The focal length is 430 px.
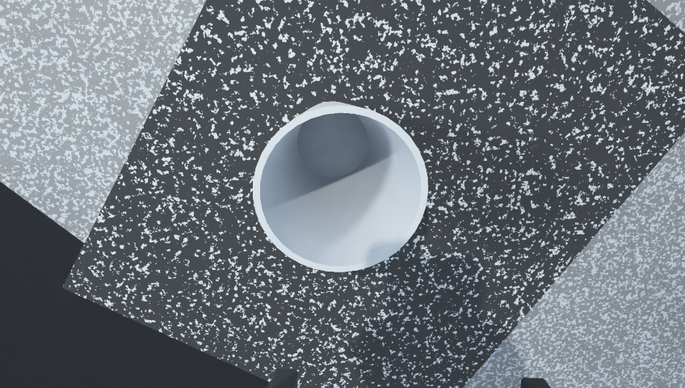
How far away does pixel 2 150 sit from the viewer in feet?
0.922

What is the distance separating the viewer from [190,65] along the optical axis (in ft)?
0.886

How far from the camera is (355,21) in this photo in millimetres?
267

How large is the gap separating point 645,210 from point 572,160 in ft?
0.244

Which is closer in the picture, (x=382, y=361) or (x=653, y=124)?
(x=653, y=124)

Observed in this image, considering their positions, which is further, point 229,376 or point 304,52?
point 229,376

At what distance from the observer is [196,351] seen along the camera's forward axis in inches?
45.33

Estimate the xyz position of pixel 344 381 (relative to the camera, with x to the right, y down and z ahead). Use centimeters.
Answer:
(0.2, 15.4, 35.6)

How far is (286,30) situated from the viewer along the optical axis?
0.267m

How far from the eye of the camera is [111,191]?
29.3 cm

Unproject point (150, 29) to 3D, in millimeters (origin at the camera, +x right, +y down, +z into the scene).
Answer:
(-117, -100, 262)

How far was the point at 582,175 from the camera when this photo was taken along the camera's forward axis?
309mm

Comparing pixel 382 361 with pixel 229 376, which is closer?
pixel 382 361

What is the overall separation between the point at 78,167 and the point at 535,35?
31.0 cm

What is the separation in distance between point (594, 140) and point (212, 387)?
118.7 cm

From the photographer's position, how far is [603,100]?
0.292 meters

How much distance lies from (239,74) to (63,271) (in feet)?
3.380
